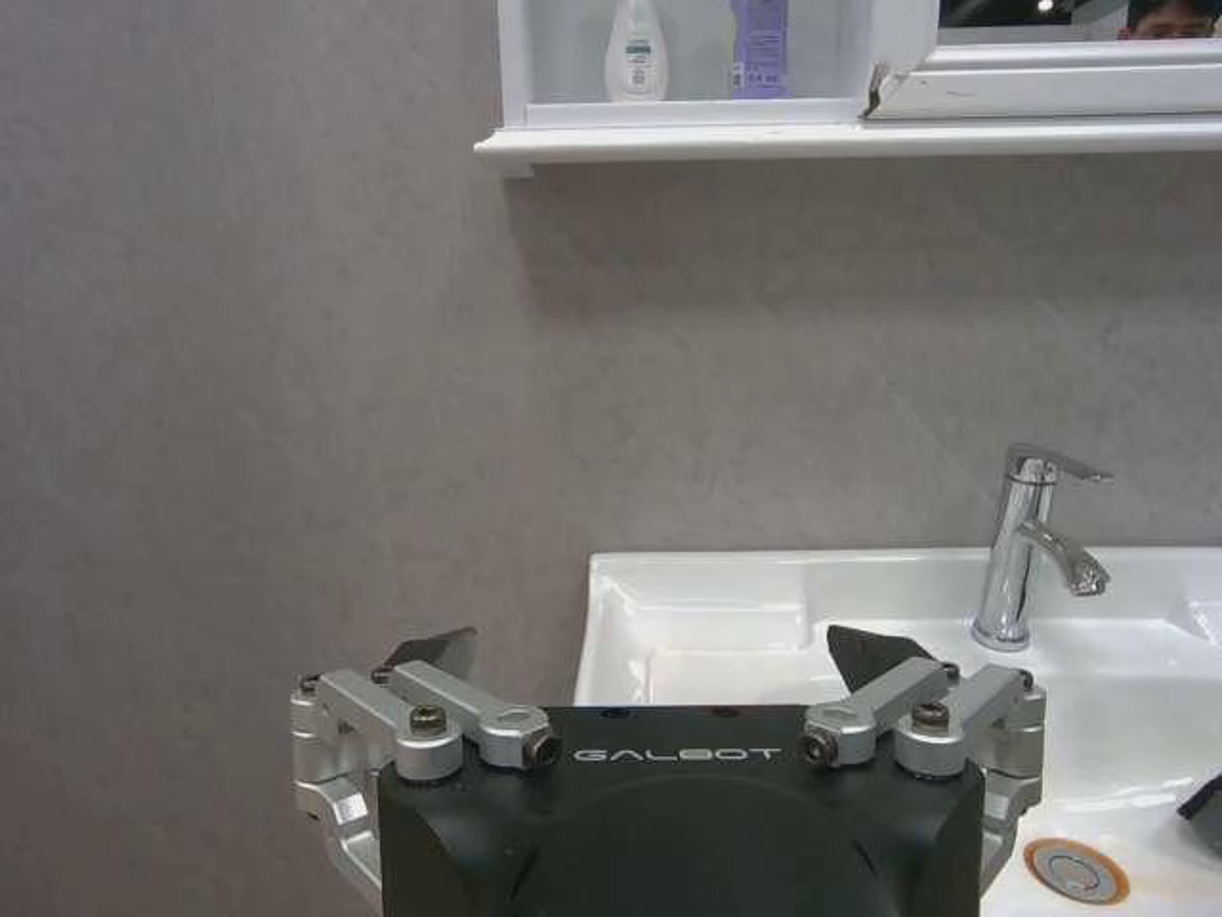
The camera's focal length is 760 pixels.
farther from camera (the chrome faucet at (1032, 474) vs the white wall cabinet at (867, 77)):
chrome faucet
